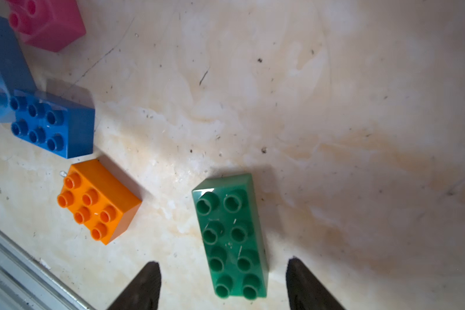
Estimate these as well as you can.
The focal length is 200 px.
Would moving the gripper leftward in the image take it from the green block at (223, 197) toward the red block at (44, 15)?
yes
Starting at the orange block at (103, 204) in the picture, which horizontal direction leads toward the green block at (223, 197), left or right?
right
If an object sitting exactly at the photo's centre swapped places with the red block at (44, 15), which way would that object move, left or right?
left
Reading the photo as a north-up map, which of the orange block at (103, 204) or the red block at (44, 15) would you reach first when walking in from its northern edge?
the red block
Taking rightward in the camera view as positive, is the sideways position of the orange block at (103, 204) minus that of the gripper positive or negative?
negative
